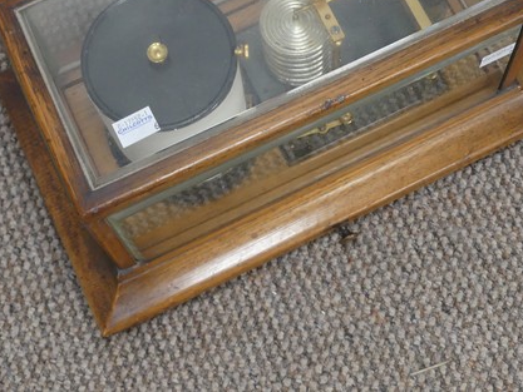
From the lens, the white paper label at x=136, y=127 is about 0.99 m away.
